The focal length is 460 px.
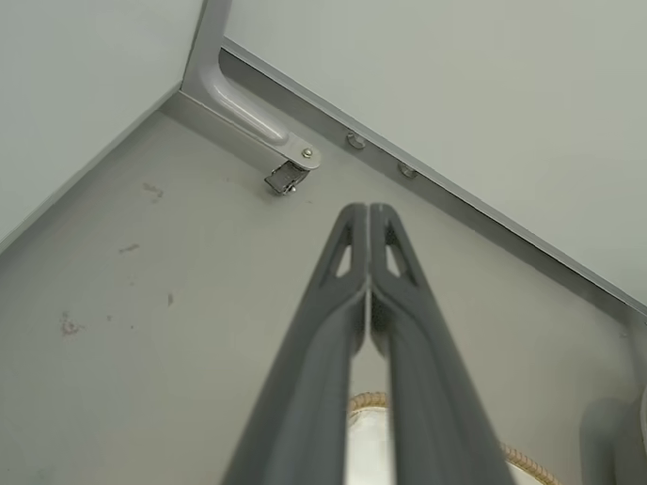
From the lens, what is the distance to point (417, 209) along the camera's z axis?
2.558 ft

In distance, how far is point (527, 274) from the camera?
81.9 cm

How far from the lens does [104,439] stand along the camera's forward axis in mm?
438

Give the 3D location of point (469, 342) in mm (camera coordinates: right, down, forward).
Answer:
(216, 147, 680)

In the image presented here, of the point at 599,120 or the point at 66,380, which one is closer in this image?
the point at 66,380

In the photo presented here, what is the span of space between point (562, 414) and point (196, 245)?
58.4 centimetres

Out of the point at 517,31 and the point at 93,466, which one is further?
the point at 517,31

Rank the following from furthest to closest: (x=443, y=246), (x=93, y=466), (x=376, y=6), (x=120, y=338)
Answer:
(x=443, y=246), (x=376, y=6), (x=120, y=338), (x=93, y=466)

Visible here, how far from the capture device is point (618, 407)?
74.9cm

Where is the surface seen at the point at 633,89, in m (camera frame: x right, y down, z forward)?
(0.393, -0.192, 0.535)

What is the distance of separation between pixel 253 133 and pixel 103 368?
0.318 metres

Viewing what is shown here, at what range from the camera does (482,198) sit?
28.90 inches

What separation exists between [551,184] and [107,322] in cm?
62.1

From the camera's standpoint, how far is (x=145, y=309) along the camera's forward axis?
508 millimetres

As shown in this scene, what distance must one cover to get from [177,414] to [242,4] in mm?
511

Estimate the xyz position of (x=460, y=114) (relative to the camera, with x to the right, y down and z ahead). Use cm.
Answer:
(19.7, -18.4, 63.3)

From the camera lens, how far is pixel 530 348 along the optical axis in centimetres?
72.8

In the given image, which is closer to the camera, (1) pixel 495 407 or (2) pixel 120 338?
(2) pixel 120 338

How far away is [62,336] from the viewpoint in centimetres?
46.2

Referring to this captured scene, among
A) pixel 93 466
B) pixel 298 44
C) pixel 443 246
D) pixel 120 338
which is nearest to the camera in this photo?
pixel 93 466

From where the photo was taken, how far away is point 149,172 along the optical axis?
1.925ft

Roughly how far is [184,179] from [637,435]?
682mm

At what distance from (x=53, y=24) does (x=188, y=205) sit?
323 millimetres
